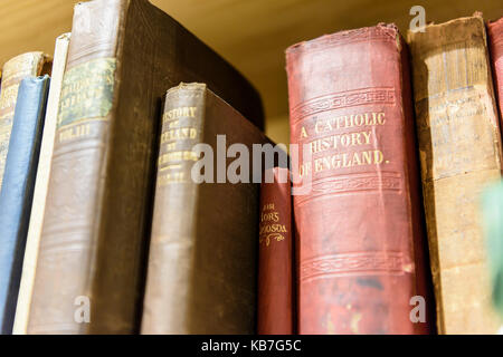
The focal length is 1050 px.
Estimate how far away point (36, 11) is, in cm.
89.6
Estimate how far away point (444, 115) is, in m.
0.752
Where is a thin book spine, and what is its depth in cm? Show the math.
Pixel: (275, 257)
Endpoints: (275, 333), (277, 167)
Span in the image = √((277 − 275)² + (333 − 167)²) = 166 px
True span ≈ 11.8 cm
Distance = focal length × true span ÷ span in the image = 1050 × 11.8 ÷ 166 = 74.6 cm
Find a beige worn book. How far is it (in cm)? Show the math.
Pixel: (41, 185)
Endpoints: (19, 333), (64, 34)
Span in the image = √((64 − 19)² + (333 − 34)²) = 302 px
True span ≈ 21.5 cm
Distance = focal length × true span ÷ span in the image = 1050 × 21.5 ÷ 302 = 74.8 cm
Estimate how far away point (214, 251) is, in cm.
71.9
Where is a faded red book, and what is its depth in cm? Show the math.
Pixel: (358, 185)
Endpoints: (347, 31), (367, 333)
Span in the image = √((367 − 347)² + (333 − 31)²) = 303 px
True span ≈ 20.9 cm
Distance = focal length × true span ÷ span in the image = 1050 × 20.9 ÷ 303 = 72.4 cm
